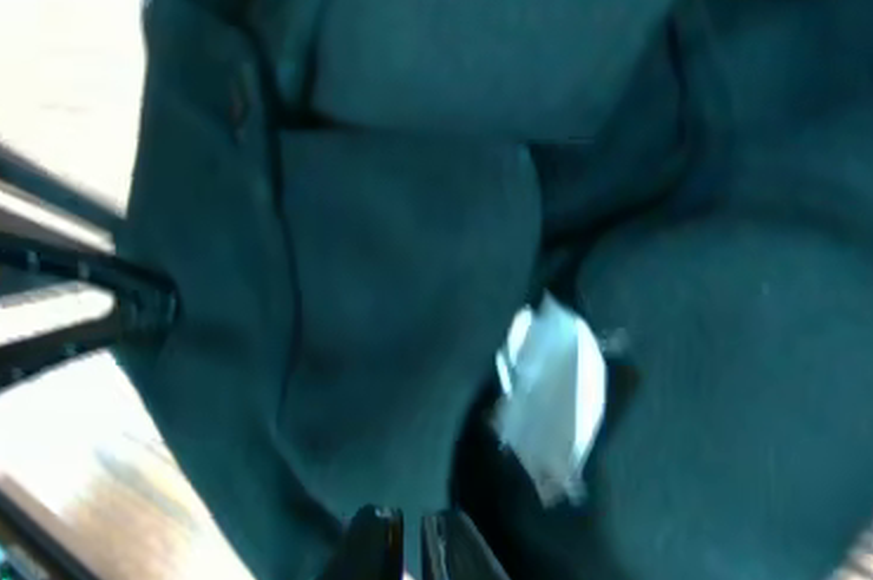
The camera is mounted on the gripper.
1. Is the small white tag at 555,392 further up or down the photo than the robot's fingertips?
up
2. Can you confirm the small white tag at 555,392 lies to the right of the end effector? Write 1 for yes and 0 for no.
1
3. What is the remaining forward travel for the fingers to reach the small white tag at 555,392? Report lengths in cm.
8.6 centimeters
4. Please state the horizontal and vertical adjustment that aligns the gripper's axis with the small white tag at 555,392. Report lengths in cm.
right by 3.5 centimeters and down by 3.7 centimeters
